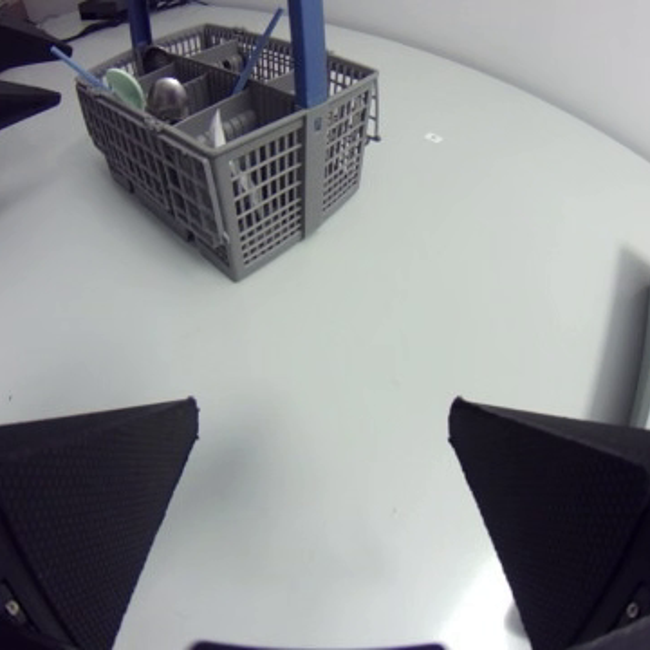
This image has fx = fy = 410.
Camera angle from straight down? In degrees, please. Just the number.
31
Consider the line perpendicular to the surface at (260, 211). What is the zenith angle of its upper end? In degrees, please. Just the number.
89
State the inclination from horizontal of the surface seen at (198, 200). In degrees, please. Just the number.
90
